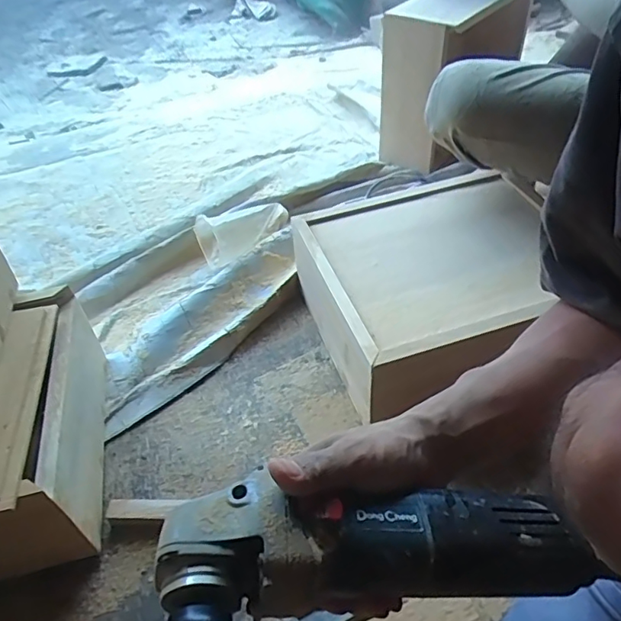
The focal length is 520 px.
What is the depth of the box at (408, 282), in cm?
74.2
